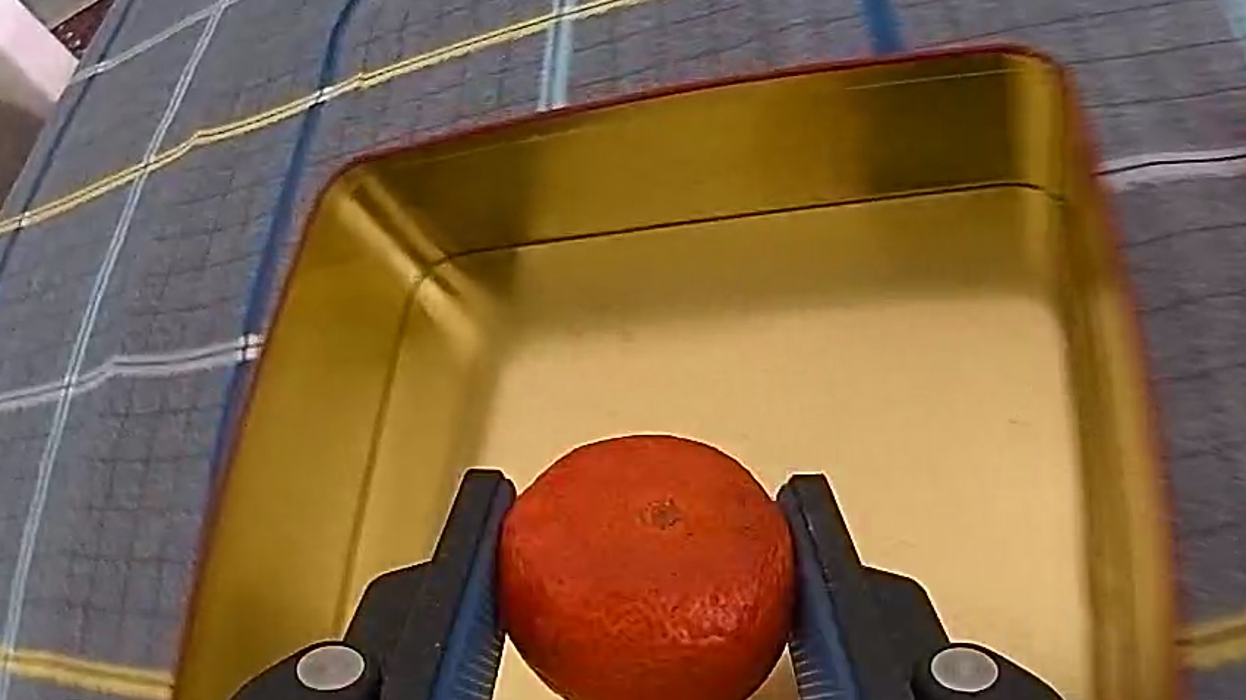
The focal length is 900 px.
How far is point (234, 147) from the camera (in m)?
0.334
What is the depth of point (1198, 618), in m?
0.137
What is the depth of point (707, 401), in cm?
20.2
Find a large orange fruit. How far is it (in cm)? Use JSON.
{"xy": [646, 568], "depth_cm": 9.2}
